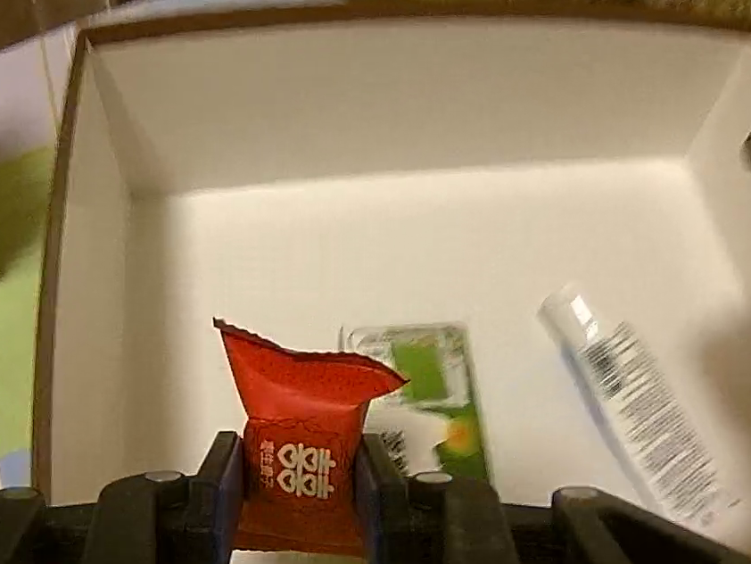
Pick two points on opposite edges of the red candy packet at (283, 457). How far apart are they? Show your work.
Real size: about 4.6 cm
Endpoints: (261, 549), (309, 353)
Size in pixels = sqrt((309 - 261)^2 + (549 - 353)^2) = 202 px
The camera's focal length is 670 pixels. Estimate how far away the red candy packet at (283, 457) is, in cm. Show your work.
Depth = focal length * real size / size in pixels = 670 * 4.6 / 202 = 15.3 cm
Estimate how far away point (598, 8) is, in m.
0.271
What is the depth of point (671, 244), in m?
0.340
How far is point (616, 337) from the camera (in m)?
0.281
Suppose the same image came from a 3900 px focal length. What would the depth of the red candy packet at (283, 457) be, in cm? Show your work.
Depth = focal length * real size / size in pixels = 3900 * 4.6 / 202 = 88.8 cm
